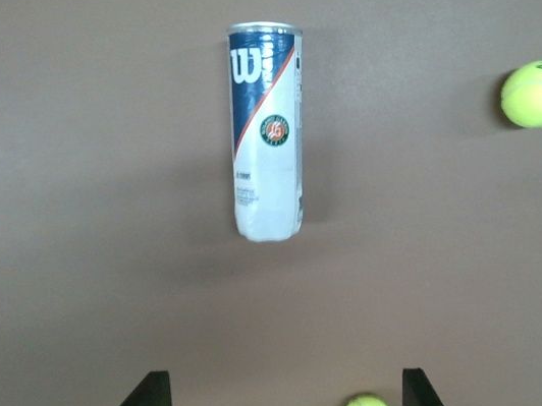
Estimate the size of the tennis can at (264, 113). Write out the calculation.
Real size ≈ 20.9 cm
Edges: (264, 21), (266, 240)
Size in pixels = √((266 − 264)² + (240 − 21)²) = 219 px
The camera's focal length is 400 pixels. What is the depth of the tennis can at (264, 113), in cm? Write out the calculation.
Distance = focal length × real size ÷ size in pixels = 400 × 20.9 ÷ 219 = 38.2 cm
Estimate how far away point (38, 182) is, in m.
0.464
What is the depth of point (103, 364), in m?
0.538
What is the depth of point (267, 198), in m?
0.402
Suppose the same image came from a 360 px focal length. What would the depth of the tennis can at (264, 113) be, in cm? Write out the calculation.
Distance = focal length × real size ÷ size in pixels = 360 × 20.9 ÷ 219 = 34.4 cm
